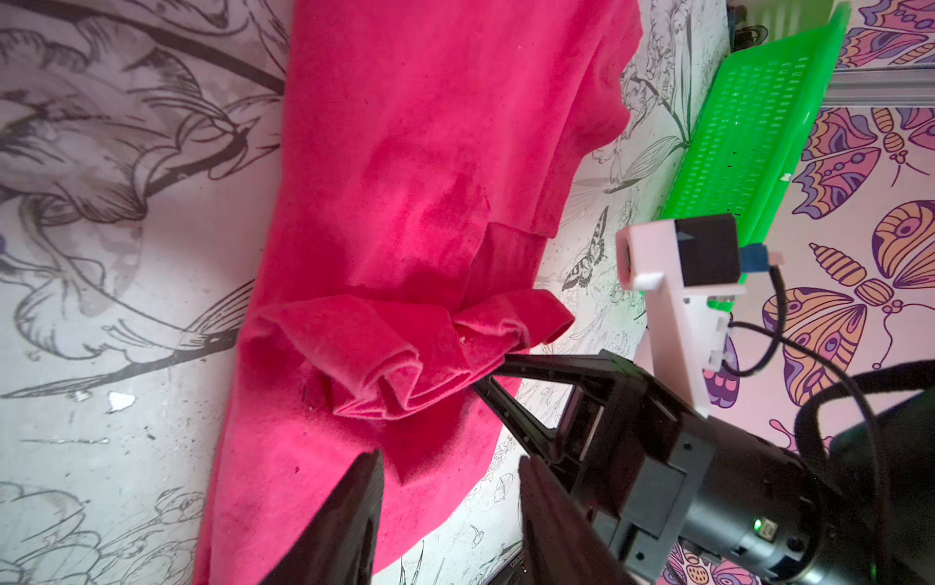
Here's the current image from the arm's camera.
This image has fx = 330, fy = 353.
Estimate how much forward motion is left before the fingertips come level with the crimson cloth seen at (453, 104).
9.1 centimetres
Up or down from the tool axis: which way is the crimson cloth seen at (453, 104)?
up
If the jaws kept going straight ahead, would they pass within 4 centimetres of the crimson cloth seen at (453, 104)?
no
